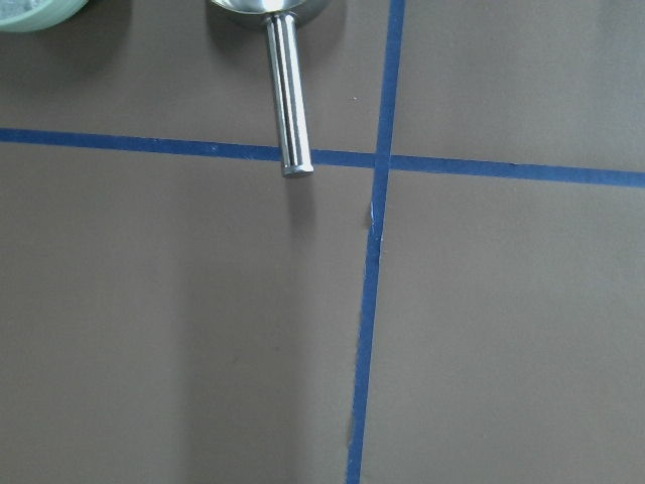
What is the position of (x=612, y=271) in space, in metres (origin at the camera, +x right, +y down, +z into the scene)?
(0.196, 0.021, 0.315)

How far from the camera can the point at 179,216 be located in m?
0.335

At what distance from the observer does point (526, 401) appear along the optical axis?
1.067 ft

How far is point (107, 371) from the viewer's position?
346mm

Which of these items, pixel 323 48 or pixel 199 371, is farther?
pixel 199 371

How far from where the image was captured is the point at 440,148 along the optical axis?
1.044ft

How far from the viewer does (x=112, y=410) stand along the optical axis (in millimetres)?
348

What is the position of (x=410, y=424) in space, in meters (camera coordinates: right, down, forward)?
(0.062, 0.131, 0.332)

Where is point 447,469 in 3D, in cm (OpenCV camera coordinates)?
(8.9, 16.3, 33.2)

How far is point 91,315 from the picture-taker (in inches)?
13.54

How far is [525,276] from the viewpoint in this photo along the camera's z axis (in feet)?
1.049

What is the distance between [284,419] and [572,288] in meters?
0.222

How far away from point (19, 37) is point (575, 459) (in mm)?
497

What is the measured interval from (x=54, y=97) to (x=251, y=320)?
0.703 feet

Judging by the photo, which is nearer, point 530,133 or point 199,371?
point 530,133

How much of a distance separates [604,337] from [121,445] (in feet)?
1.168

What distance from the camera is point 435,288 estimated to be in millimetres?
325

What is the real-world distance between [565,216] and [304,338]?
198 millimetres

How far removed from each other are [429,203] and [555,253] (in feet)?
0.301

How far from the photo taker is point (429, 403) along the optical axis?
0.330 metres
